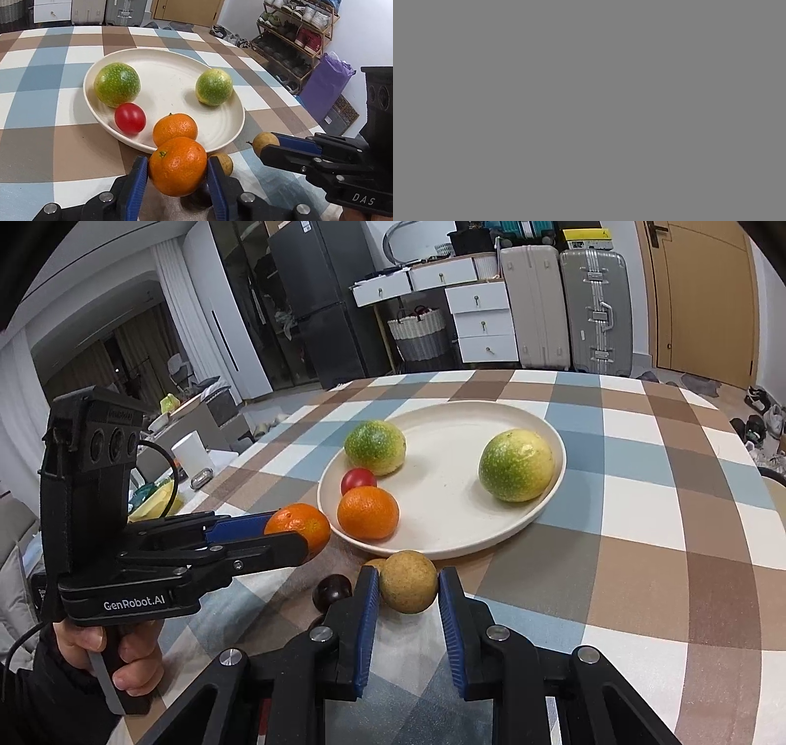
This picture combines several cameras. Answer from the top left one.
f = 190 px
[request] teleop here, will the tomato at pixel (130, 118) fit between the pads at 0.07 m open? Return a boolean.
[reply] True
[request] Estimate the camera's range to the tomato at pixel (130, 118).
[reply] 0.198 m.
